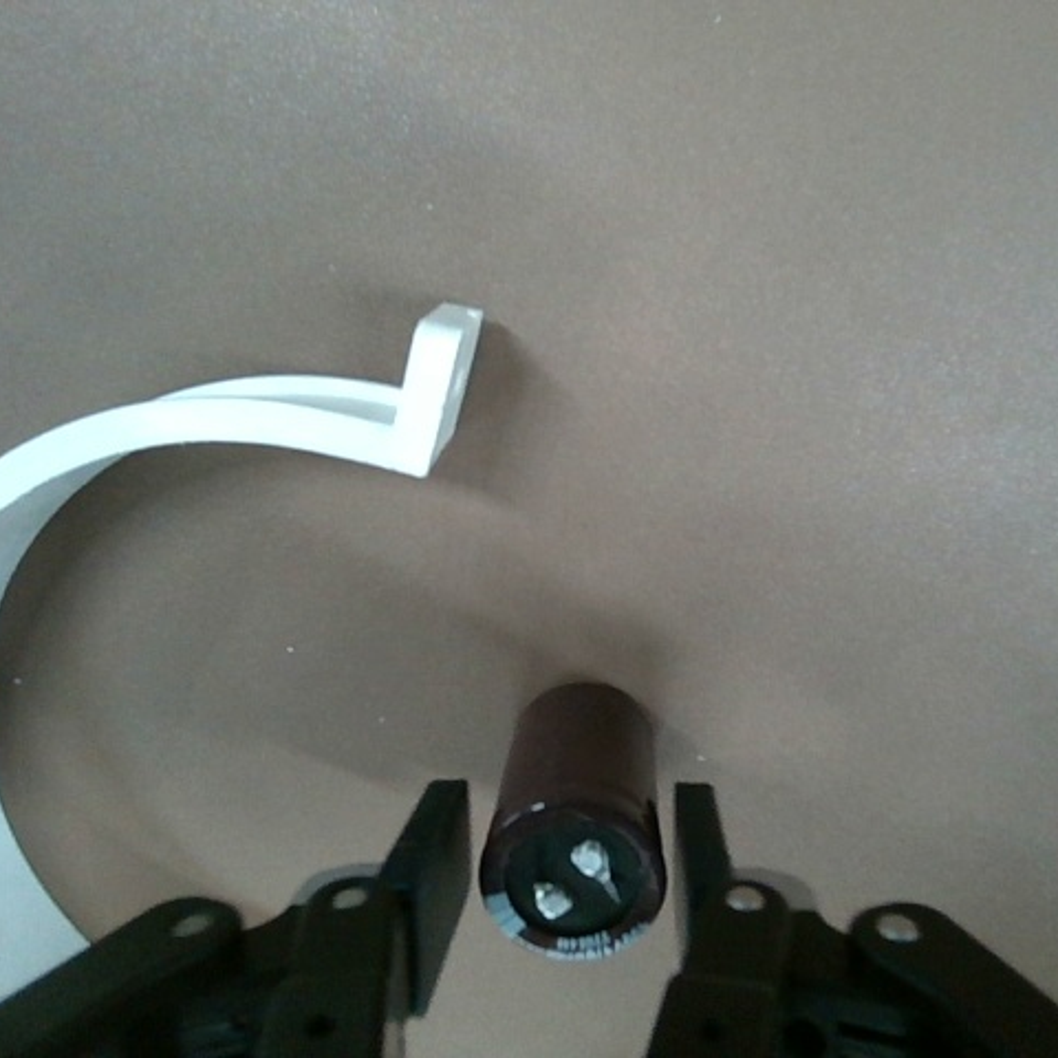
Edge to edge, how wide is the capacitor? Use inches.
1.1 inches
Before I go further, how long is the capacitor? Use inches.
2.0 inches
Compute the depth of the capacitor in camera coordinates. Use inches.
5.2 inches
